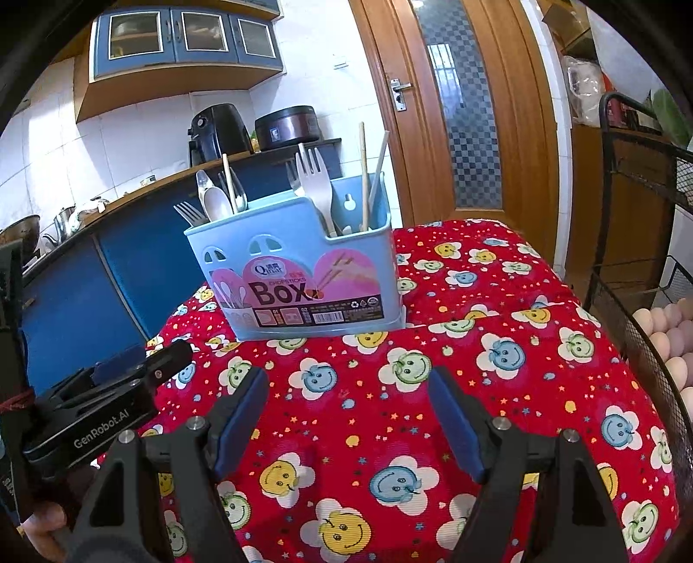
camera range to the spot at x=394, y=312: 9.0 inches
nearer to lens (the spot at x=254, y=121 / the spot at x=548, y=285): the spot at x=548, y=285
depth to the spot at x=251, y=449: 6.4 inches
